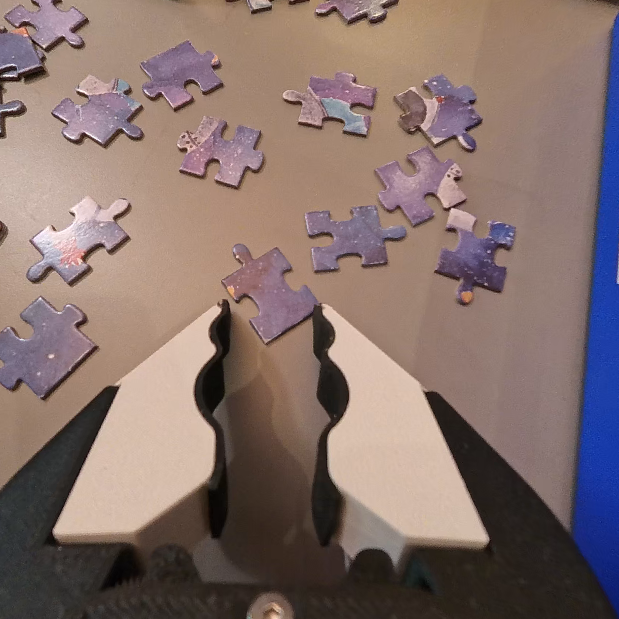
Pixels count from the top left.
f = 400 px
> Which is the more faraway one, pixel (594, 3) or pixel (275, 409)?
My answer is pixel (594, 3).
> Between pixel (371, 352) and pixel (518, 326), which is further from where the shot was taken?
It's pixel (518, 326).
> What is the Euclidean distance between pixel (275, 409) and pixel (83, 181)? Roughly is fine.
~13 centimeters
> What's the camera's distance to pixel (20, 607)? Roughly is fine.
The camera is 5 centimeters from pixel (20, 607).
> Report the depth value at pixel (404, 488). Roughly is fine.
Close to 7 centimeters.
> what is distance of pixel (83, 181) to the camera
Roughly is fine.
Estimated at 17 centimeters.
